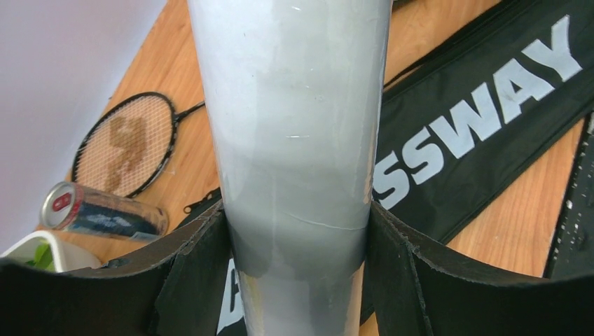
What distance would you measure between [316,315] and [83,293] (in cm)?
9.5

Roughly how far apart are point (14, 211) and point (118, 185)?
0.729 ft

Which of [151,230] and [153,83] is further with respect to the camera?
[153,83]

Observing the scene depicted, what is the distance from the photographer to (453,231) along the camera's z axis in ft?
0.919

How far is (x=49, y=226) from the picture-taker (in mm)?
309

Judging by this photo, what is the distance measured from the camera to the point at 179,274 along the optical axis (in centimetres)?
7.9

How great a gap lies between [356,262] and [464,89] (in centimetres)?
27.2

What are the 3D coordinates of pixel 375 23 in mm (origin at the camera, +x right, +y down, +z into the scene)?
(20, -40, 81)

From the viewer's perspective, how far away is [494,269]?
74 mm

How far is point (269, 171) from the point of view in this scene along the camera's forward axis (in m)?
0.092

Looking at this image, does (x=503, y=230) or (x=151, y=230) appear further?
(x=151, y=230)

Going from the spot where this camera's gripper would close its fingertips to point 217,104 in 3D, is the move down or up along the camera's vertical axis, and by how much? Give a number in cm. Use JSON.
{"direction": "up", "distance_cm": 3.7}

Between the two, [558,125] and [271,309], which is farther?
[558,125]

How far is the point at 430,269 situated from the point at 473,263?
15mm

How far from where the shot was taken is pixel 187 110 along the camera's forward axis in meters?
0.472

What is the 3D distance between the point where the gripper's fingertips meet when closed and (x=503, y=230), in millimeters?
222

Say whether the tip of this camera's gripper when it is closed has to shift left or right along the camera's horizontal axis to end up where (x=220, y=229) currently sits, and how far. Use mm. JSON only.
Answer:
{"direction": "left", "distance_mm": 30}

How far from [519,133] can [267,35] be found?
0.293 metres

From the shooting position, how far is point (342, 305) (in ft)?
0.415

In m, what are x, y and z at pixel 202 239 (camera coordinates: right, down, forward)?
(-0.032, 0.022, 0.096)

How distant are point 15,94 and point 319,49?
0.629 metres

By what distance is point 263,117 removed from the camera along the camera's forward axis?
85 millimetres

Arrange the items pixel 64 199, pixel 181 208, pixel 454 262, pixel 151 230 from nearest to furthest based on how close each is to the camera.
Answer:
pixel 454 262, pixel 64 199, pixel 151 230, pixel 181 208

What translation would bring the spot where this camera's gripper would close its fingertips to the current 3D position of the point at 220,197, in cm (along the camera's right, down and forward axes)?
(-10.4, 1.7, 23.9)

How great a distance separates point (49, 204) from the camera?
0.321m

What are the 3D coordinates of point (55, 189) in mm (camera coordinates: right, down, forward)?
(-269, 20, 326)

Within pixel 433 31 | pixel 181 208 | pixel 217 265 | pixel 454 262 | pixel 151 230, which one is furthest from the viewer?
pixel 181 208
